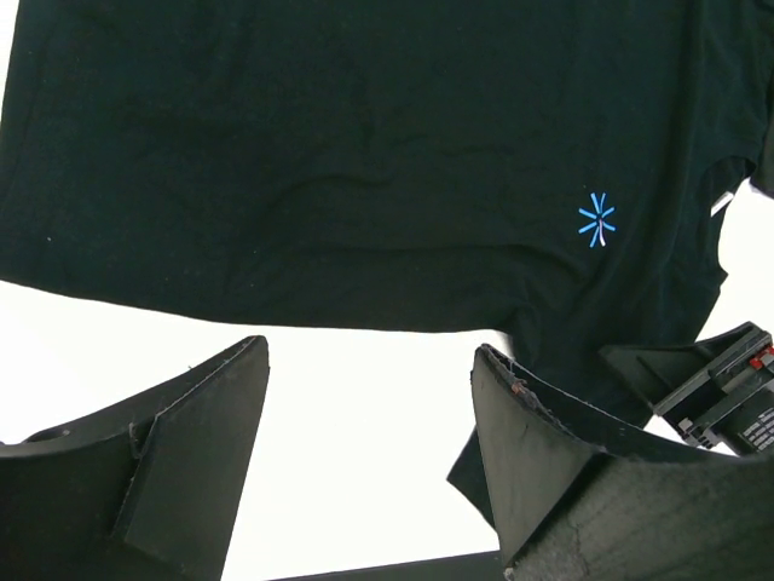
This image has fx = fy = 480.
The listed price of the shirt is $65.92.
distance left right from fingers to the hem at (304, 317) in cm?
left 5.3 cm
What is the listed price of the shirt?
$65.92
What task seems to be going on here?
Handling or folding a garment
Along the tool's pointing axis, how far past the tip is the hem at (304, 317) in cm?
11.6 cm
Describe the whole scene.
A dark garment, probably a T-shirt, is spread out on a bright white surface, with a small blue starburst logo on it. Two dark gripper fingers reach in from the bottom of the view. Part of another dark mechanical device with a printed label shows at the right edge.
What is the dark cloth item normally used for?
It is a garment, normally worn as clothing.
